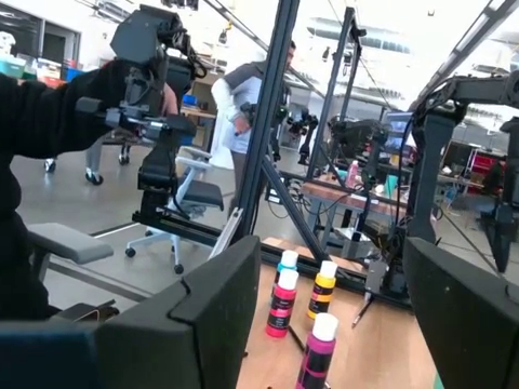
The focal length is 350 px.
To be level with the tall pink bottle seen at (322, 336), the gripper must still advance 22.6 cm.
The vertical component of the tall pink bottle seen at (322, 336)'s offset from the gripper axis, in the wrist image, is 24.4 cm down.
